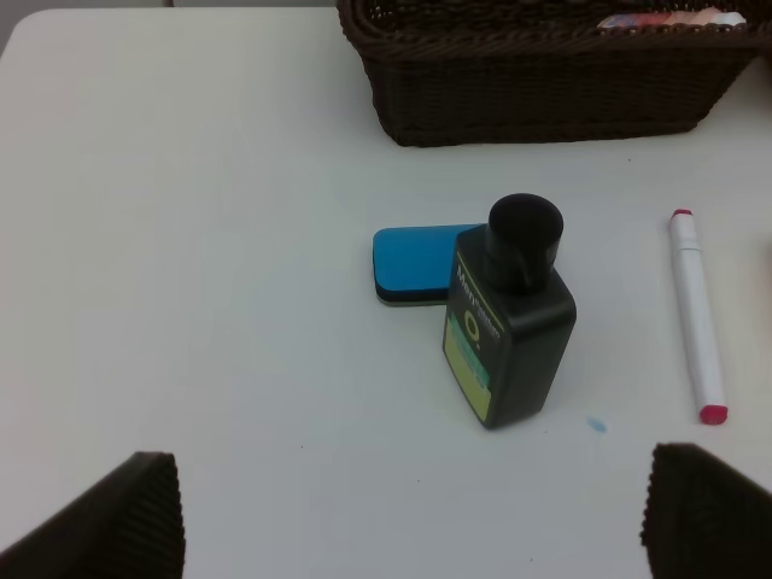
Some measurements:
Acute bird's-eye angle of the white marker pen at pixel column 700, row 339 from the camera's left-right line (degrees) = 84
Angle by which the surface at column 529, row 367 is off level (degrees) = 90
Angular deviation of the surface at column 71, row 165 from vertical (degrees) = 90
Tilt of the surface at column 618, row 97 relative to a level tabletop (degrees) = 80
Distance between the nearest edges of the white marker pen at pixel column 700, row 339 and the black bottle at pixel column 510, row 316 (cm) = 9
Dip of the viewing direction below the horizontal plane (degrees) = 54
